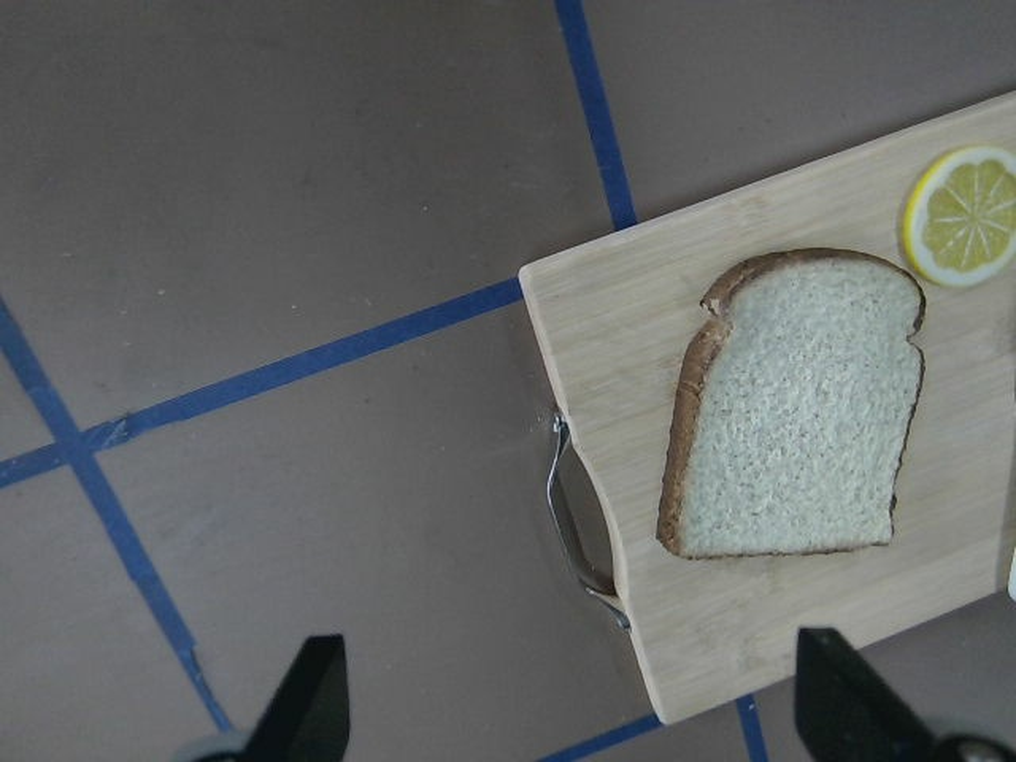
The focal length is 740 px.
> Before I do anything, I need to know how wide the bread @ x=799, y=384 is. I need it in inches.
4.1
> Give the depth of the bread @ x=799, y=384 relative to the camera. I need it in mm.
306
